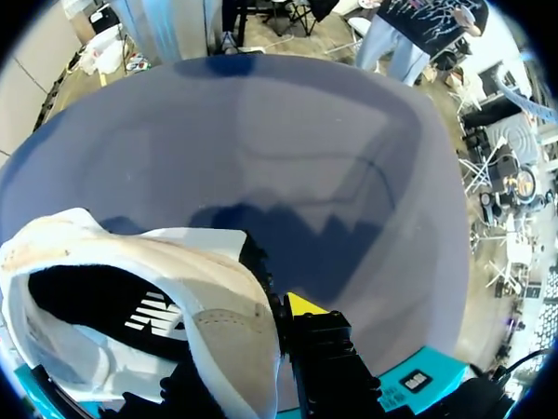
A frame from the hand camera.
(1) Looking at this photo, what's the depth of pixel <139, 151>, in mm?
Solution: The camera is separated from pixel <139, 151> by 218mm.
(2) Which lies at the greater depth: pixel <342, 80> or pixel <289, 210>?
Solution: Of pixel <342, 80> and pixel <289, 210>, the one farther from the camera is pixel <342, 80>.
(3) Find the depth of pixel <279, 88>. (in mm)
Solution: Pixel <279, 88> is at a depth of 275mm.
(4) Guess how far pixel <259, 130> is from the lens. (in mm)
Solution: The z-distance from the camera to pixel <259, 130> is 258mm.
